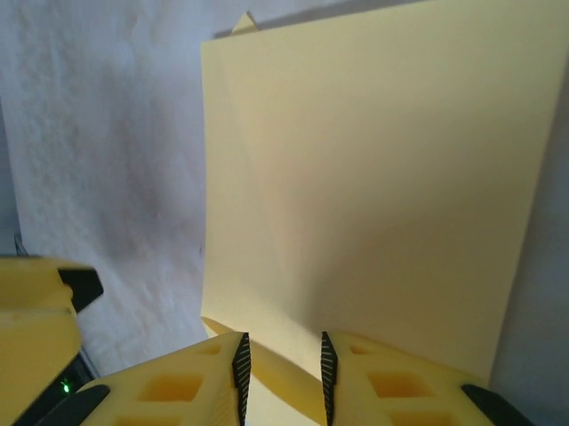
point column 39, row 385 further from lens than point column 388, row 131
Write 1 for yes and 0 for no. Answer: 1
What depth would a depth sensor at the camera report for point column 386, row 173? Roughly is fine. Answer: 3 inches.
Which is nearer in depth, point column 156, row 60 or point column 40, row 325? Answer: Point column 40, row 325.
